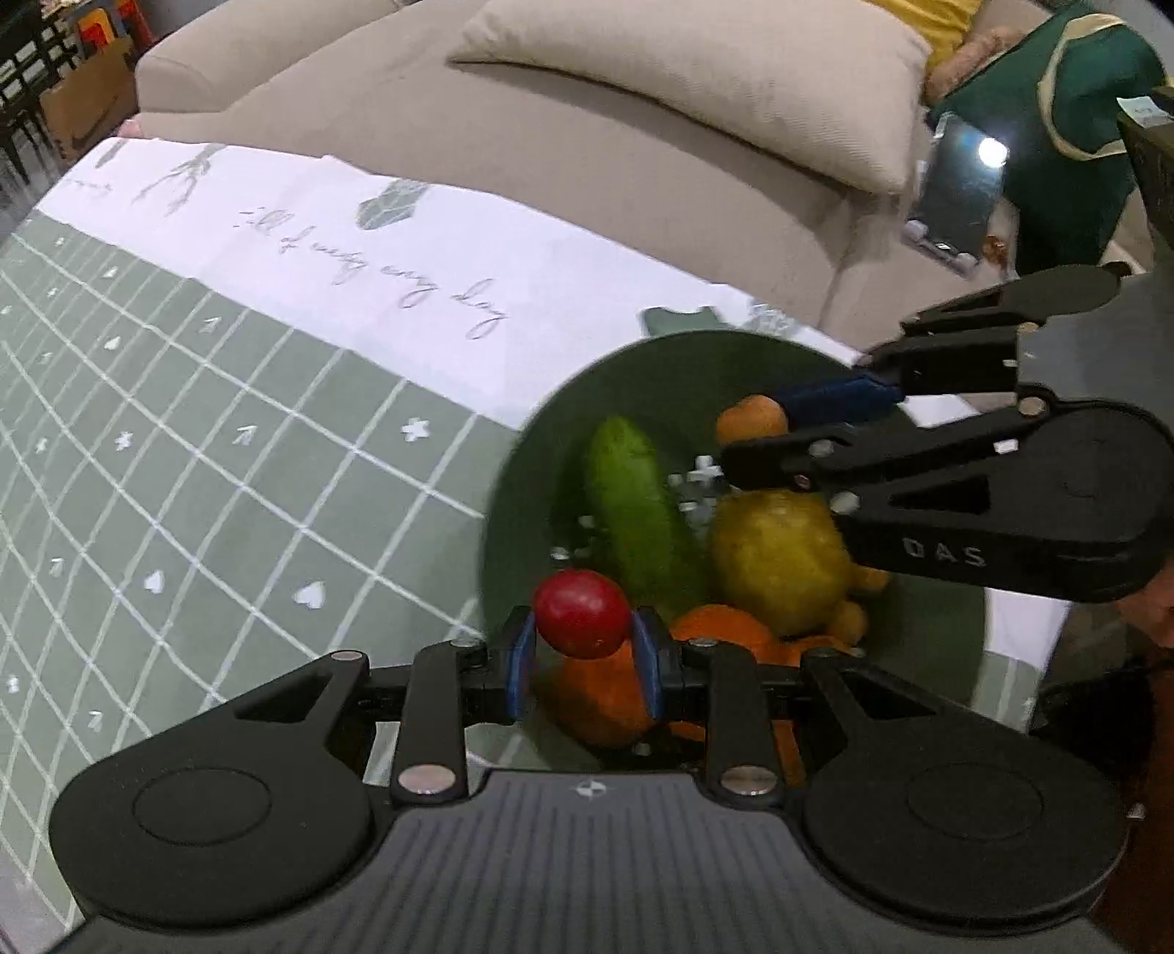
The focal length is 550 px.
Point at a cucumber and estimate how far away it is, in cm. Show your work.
Pixel: (654, 555)
Opposite edges: (602, 536), (676, 503)
Apparent size = sqrt((676 - 602)^2 + (536 - 503)^2) = 81 px
Actual size: about 3.0 cm
Depth = focal length * actual size / apparent size = 550 * 3.0 / 81 = 20.4 cm
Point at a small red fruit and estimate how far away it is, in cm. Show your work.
Pixel: (580, 610)
Opposite edges: (581, 569), (581, 658)
Apparent size = 658 - 569 = 89 px
Actual size: about 2.3 cm
Depth = focal length * actual size / apparent size = 550 * 2.3 / 89 = 14.2 cm
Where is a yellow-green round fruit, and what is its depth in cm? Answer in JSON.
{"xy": [776, 548], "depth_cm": 19.3}
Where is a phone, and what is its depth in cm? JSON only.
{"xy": [960, 190], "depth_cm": 32.9}
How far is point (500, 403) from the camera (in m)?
0.276
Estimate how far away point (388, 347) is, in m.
0.285
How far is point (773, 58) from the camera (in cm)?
31.2
